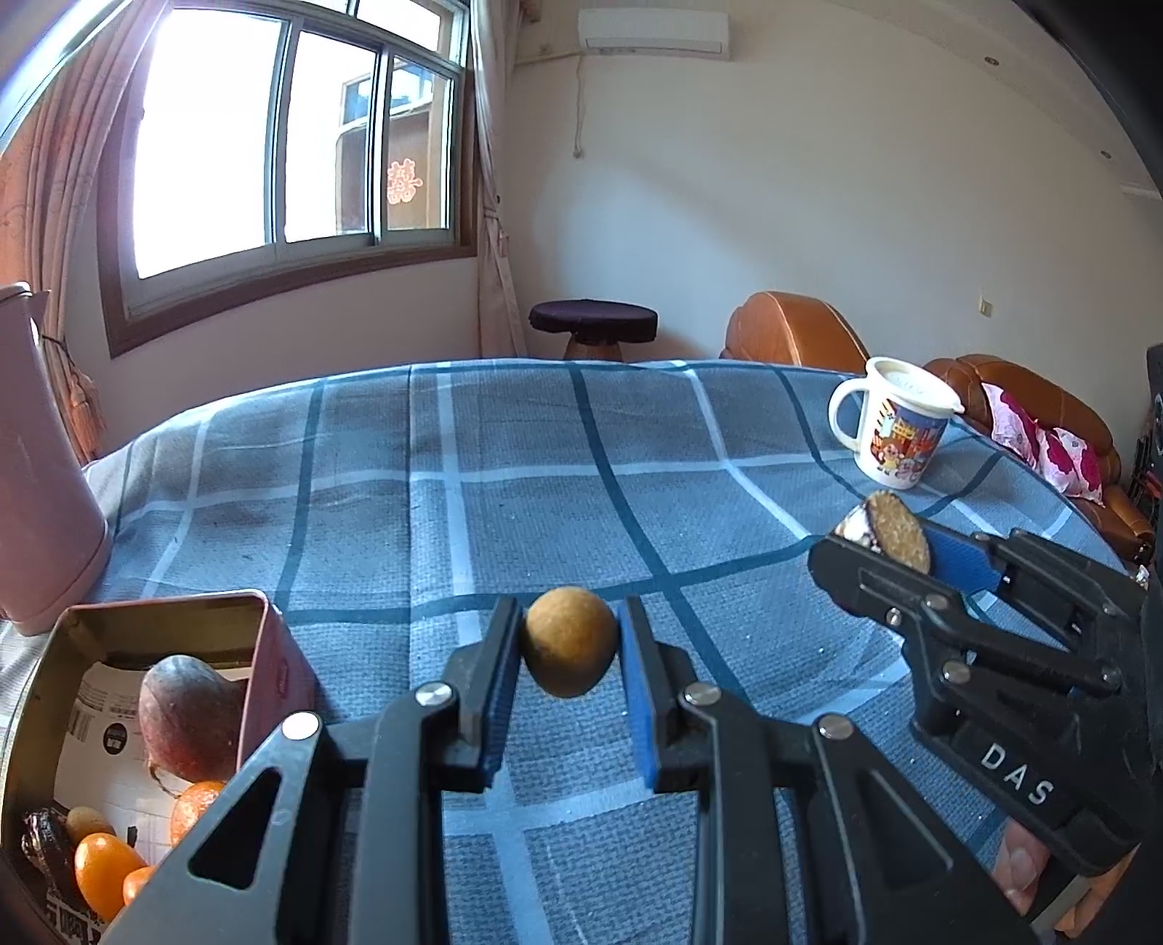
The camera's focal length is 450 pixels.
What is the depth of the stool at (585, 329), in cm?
203.6
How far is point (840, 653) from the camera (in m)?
0.183
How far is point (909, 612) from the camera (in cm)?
8.7
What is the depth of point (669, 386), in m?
0.359
